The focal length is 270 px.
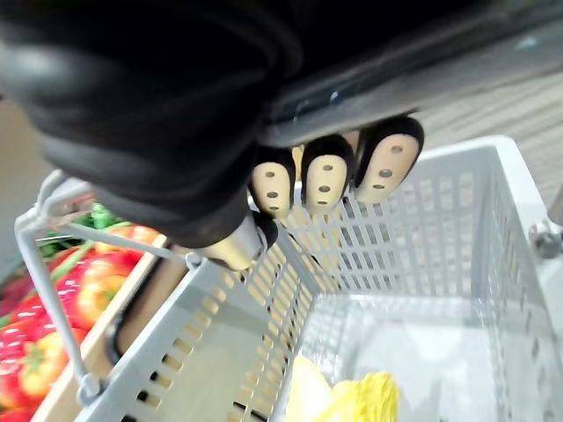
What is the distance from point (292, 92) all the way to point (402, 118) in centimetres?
3.4

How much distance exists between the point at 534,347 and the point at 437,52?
0.472ft

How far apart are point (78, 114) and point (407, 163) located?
0.087 m

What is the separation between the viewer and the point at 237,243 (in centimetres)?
9.1

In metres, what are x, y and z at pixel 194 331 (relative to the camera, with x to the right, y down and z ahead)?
(-0.067, 0.094, 0.224)

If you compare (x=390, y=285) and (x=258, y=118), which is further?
(x=390, y=285)

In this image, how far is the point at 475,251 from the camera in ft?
0.828

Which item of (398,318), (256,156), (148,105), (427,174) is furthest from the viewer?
(398,318)

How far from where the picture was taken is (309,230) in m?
0.314

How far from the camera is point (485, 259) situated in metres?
0.244

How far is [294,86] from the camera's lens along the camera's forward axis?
0.062 m

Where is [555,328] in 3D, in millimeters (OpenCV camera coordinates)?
(106, 40, 96)

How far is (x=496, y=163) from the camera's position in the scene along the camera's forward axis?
18.7 centimetres

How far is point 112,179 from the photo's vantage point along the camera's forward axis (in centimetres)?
5.6

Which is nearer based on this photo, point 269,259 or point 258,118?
point 258,118

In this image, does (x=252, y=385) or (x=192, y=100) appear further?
(x=252, y=385)

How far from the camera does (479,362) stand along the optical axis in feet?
0.833

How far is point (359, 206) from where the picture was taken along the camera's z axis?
0.268 m

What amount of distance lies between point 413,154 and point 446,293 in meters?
0.289

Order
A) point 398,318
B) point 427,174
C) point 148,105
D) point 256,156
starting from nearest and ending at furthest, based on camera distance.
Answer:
point 148,105 → point 256,156 → point 427,174 → point 398,318

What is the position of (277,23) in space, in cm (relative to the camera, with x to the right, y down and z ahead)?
(0.1, -3.7, 4.9)

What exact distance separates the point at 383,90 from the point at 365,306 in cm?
33.5

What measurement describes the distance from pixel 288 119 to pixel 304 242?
0.891 ft
